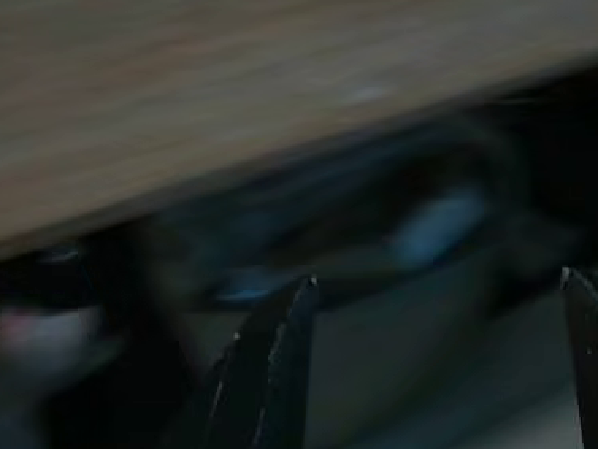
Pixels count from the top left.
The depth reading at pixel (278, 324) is 90 millimetres.
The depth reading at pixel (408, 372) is 768 millimetres.
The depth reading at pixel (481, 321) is 796 millimetres.
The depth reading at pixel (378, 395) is 764 millimetres.
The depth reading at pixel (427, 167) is 832 millimetres.
